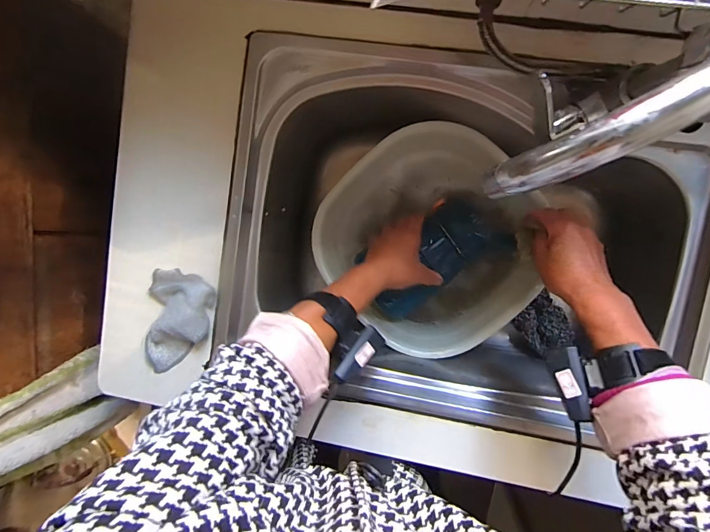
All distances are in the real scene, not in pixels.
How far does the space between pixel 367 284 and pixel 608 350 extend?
23.6 centimetres

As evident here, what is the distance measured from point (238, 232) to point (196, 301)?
10.1 cm

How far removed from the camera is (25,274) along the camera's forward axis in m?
0.578

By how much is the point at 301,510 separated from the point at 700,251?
0.490 meters

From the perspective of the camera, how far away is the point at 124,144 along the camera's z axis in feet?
1.632

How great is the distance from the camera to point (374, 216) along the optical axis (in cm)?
60.7

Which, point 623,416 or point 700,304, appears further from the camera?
point 700,304

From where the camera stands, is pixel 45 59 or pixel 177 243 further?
pixel 45 59

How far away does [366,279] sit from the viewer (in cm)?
43.3

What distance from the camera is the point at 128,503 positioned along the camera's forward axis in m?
0.211

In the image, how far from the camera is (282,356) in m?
0.333

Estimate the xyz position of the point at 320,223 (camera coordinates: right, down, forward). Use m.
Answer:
(-0.050, -0.062, 0.566)

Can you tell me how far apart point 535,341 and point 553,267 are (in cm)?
21.8

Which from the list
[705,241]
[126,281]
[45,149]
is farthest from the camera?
[45,149]

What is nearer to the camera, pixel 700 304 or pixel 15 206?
pixel 700 304

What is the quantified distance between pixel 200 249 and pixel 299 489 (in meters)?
0.337

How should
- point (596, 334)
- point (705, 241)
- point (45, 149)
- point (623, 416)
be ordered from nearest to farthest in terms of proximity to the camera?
point (623, 416), point (596, 334), point (705, 241), point (45, 149)

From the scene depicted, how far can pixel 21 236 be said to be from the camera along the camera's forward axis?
0.566 metres

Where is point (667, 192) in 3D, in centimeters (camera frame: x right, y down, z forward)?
(42.2, -10.0, 52.2)

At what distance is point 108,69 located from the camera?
0.638 meters

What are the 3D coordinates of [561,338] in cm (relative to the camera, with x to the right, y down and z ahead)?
(30.3, 10.7, 56.7)

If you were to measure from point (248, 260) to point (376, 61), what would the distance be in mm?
302

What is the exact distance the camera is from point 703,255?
1.410 ft
